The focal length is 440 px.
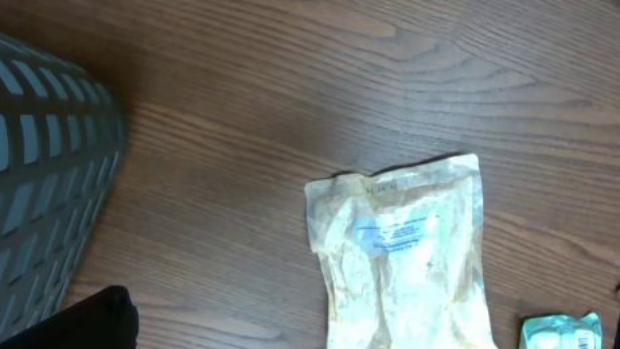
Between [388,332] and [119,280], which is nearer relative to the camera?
[388,332]

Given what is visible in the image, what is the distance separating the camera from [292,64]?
363mm

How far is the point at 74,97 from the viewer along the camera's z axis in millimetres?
264

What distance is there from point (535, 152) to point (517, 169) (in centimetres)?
2.2

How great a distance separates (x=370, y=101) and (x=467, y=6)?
0.114 metres

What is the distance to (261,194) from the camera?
0.382 meters

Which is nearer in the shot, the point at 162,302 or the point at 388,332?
the point at 388,332

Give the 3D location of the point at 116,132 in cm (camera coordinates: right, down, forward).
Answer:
(-14.1, -3.1, 33.7)

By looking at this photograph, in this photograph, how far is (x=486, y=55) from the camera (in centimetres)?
35.6

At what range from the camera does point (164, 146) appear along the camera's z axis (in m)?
0.378

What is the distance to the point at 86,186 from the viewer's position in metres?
0.299

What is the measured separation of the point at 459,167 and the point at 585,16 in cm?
17.2

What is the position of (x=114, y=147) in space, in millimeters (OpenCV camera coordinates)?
(-142, -20, 336)

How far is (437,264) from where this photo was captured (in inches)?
14.09

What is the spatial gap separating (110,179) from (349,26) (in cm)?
22.9

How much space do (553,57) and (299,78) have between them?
8.67 inches

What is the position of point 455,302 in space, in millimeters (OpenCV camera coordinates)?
(125, 109, 366)

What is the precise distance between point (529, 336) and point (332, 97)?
0.906 ft

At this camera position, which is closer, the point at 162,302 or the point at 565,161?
the point at 565,161

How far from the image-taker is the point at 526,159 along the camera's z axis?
1.210 feet

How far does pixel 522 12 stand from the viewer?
0.349 m
